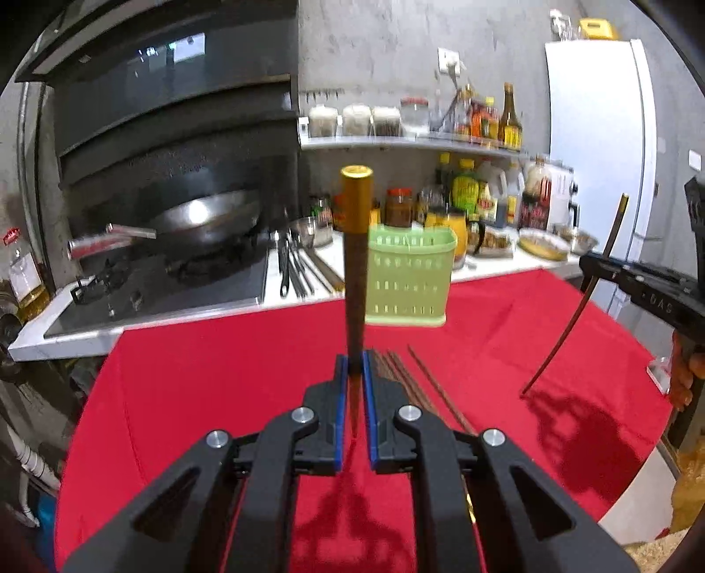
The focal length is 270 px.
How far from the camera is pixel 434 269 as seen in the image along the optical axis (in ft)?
1.212

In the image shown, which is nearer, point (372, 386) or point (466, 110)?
point (372, 386)

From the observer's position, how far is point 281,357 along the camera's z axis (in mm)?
362

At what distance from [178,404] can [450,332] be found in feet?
1.326

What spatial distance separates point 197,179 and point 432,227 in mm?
686

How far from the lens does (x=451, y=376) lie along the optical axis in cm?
32.3

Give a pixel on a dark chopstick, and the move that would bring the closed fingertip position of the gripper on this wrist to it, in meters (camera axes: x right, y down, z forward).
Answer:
(354, 282), offset (0.001, -0.039, -0.054)

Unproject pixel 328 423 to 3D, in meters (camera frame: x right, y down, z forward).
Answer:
(-0.007, 0.039, 0.078)

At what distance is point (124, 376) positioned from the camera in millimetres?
304

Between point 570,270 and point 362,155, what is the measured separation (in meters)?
0.760

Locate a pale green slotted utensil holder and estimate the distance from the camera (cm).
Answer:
[407,277], 38.1 cm

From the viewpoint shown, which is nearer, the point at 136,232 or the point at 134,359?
the point at 134,359

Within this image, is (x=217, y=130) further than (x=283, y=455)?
Yes

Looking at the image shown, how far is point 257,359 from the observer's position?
1.180ft

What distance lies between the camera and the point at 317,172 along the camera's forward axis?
30.35 inches

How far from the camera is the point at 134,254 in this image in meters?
0.722

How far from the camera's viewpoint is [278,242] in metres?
0.735

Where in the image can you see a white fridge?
(604, 146)

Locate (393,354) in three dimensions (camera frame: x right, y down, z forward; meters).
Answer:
(0.057, 0.078, 0.362)

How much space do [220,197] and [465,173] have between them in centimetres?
80.1

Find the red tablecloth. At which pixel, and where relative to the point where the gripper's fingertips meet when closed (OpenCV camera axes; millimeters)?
(211, 378), offset (-191, 76, 192)
